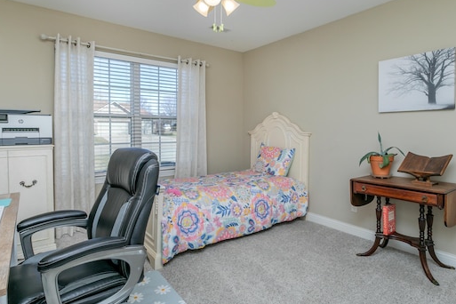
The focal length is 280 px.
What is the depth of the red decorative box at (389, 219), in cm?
262.3
